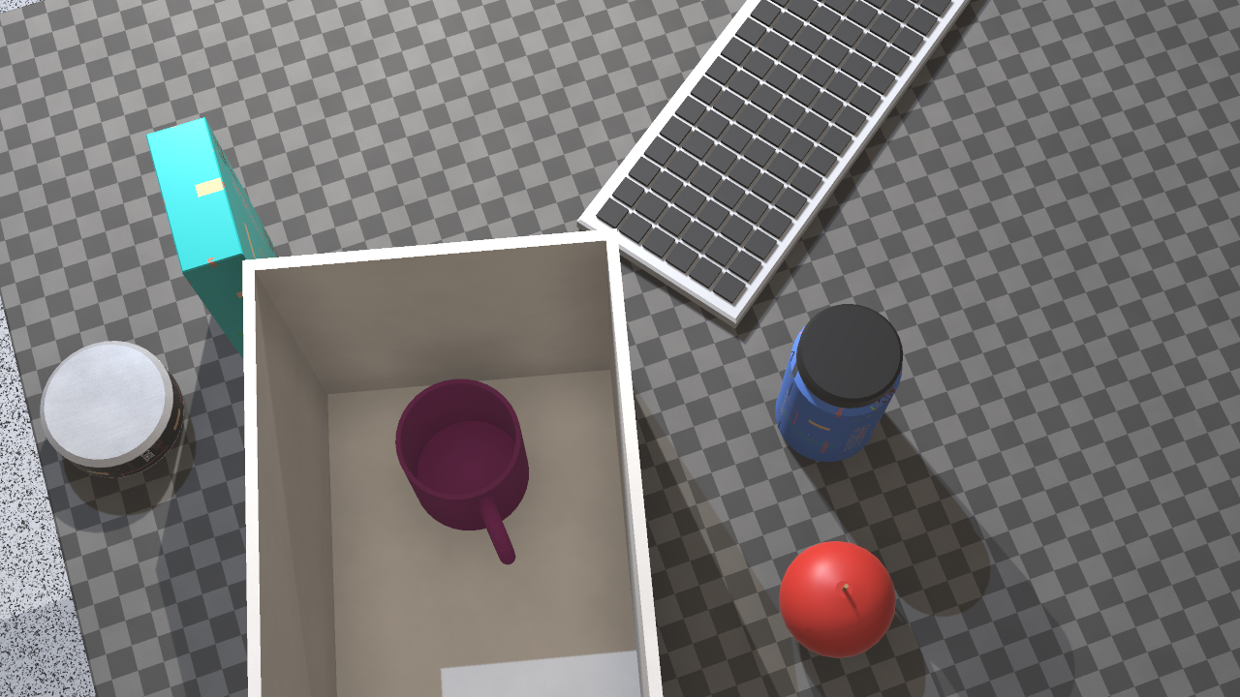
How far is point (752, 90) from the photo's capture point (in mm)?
1101

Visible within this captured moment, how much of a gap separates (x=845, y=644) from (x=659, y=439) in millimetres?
185

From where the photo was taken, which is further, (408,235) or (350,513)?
(408,235)

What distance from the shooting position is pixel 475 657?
985mm

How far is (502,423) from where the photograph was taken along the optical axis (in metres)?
1.012

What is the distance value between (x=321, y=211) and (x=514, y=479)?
0.845ft

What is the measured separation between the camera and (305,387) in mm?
962

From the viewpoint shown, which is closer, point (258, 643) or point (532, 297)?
point (258, 643)

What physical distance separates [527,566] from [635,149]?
0.975ft

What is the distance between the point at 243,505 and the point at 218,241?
21.4 cm

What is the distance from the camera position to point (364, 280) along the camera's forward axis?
2.837ft

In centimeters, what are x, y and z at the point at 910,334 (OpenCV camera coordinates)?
(19.4, -0.9, 105.8)

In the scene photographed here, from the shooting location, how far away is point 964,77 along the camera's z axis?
112.2 centimetres

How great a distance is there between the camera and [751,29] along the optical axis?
3.663ft

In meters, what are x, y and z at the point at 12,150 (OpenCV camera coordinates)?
(-0.426, -0.139, 1.106)

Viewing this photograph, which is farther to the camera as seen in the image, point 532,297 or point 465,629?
point 465,629

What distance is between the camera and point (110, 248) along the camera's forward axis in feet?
3.548
